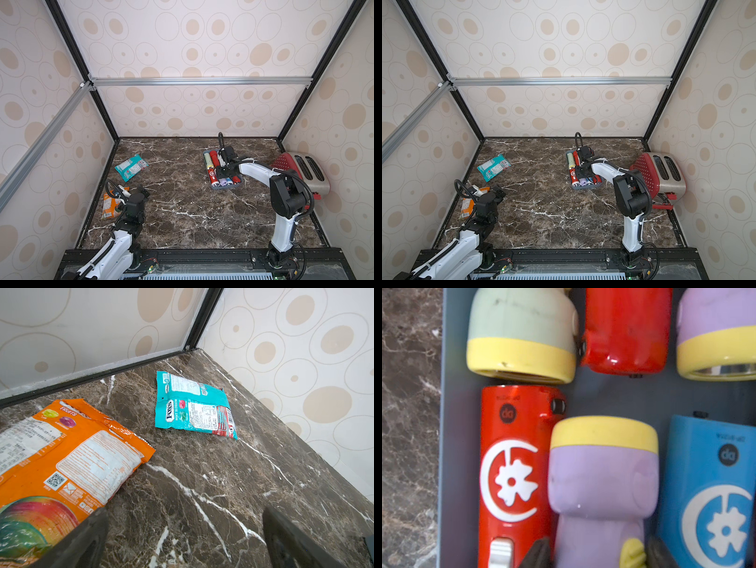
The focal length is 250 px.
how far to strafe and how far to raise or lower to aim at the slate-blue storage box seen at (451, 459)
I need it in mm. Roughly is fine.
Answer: Left: 61 millimeters / up: 24 millimeters.
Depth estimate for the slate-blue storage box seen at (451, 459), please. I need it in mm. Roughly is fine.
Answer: 104 millimeters.
